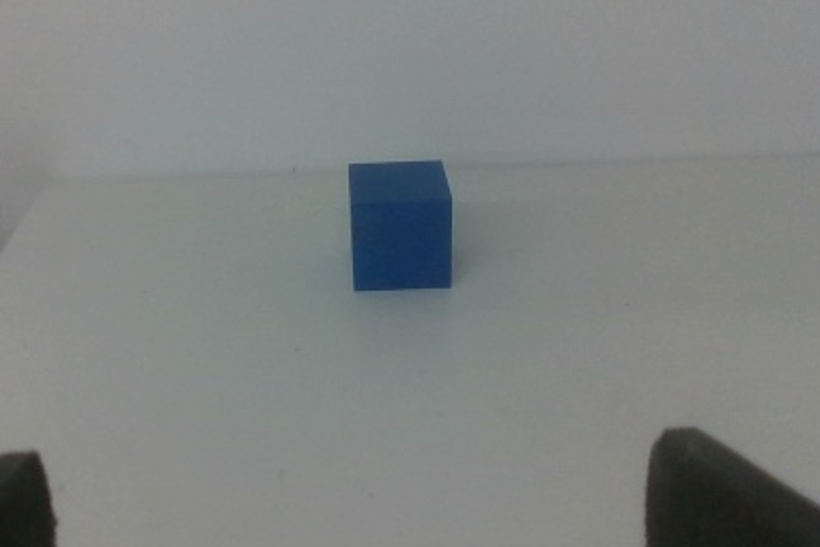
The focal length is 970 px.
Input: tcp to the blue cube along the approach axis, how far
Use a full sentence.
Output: Measured along the approach axis, the fingertips are short of the blue cube by 36.4 cm.
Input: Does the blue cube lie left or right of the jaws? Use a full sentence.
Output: To line up with the blue cube, the gripper must shift right.
